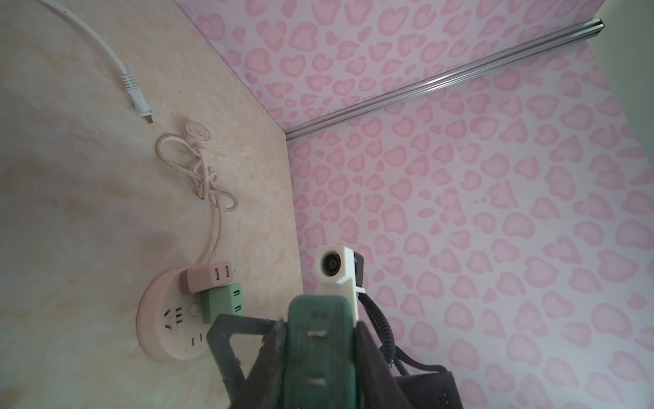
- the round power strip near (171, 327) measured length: 0.092 m
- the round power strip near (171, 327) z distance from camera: 0.250 m
